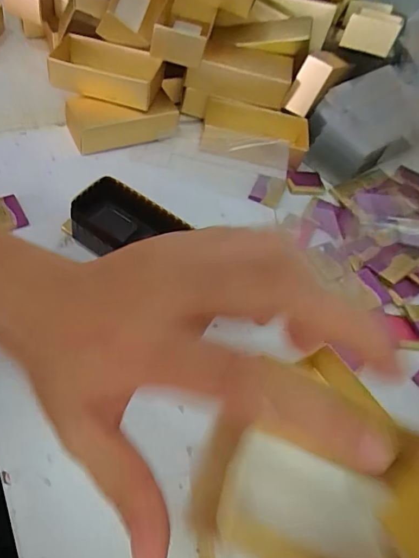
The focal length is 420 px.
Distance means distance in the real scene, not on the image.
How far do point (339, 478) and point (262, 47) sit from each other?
499 millimetres

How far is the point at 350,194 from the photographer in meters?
0.501

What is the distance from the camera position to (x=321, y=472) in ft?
0.555

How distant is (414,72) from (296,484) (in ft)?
1.859

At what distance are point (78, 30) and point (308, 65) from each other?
0.254 metres

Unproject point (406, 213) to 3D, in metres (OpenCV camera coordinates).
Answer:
(0.193, -0.060, 0.506)

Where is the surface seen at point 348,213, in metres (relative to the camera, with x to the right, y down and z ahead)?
(0.132, -0.060, 0.485)

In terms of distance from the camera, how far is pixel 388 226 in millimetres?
486

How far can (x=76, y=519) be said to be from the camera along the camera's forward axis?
25.3cm

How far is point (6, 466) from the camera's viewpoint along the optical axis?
0.830 feet

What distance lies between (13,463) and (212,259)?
8.88 inches

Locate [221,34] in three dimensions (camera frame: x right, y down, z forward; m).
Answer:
(0.002, -0.286, 0.555)

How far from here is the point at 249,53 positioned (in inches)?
21.36

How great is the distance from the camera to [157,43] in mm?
466

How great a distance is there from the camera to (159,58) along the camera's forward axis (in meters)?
0.473

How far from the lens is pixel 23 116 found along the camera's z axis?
476 mm
